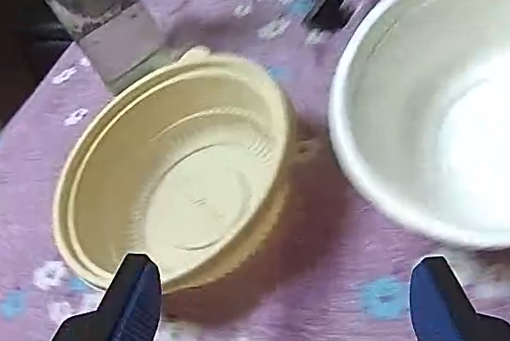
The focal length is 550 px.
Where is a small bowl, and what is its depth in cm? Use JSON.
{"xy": [179, 168], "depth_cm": 33.2}
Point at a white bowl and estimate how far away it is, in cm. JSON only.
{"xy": [505, 100], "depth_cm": 26.5}
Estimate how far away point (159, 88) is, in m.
0.33
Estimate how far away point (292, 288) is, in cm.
25.0
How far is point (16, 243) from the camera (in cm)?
35.2
